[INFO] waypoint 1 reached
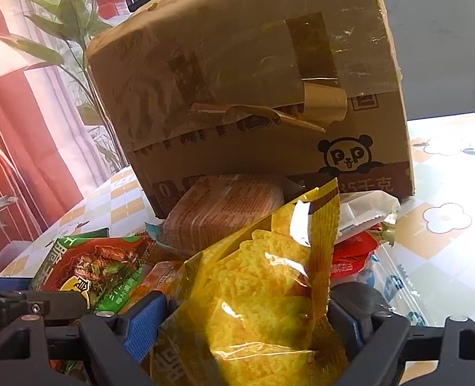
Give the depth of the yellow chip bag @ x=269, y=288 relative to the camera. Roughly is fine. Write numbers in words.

twelve centimetres

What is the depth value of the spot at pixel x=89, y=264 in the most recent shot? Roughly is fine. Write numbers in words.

twenty-three centimetres

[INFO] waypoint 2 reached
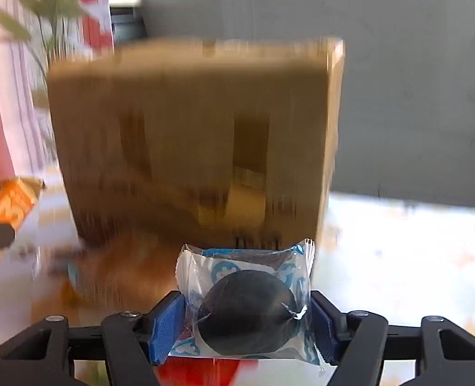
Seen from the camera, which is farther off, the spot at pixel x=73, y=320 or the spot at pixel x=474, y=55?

the spot at pixel x=474, y=55

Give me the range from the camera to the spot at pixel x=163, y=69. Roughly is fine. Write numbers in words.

twenty-six centimetres

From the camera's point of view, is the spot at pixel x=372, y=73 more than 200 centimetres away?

no

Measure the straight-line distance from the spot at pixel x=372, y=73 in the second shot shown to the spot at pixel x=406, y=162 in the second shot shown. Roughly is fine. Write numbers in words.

forty-four centimetres

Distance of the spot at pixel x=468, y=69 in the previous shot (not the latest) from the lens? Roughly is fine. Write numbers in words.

one hundred eighteen centimetres

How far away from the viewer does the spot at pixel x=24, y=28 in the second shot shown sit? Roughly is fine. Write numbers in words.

fifty-seven centimetres

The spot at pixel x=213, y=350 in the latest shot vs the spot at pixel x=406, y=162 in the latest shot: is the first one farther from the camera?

no

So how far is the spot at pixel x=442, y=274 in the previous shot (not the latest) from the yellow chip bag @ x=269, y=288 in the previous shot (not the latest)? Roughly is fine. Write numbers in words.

fourteen centimetres

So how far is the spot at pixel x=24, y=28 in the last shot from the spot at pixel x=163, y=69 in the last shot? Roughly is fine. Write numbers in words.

fifty-seven centimetres

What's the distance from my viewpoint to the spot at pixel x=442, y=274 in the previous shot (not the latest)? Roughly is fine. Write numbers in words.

nineteen centimetres

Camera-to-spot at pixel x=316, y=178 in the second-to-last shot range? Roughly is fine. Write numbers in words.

thirty centimetres

